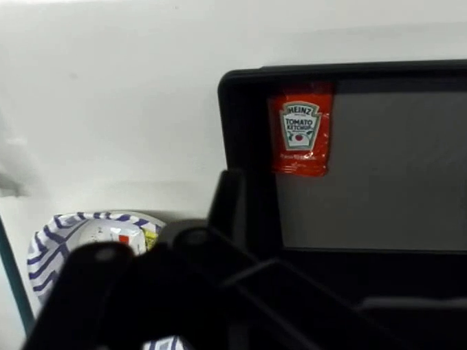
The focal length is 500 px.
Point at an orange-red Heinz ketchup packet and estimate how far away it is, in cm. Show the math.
Pixel: (303, 104)
Endpoints: (272, 129), (329, 129)
Size in the image = 329 - 272 = 57 px
Actual size: about 3.8 cm
Distance = focal length * actual size / size in the image = 500 * 3.8 / 57 = 33.3 cm
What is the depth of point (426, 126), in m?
0.320
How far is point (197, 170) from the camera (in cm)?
36.1
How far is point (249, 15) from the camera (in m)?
0.305
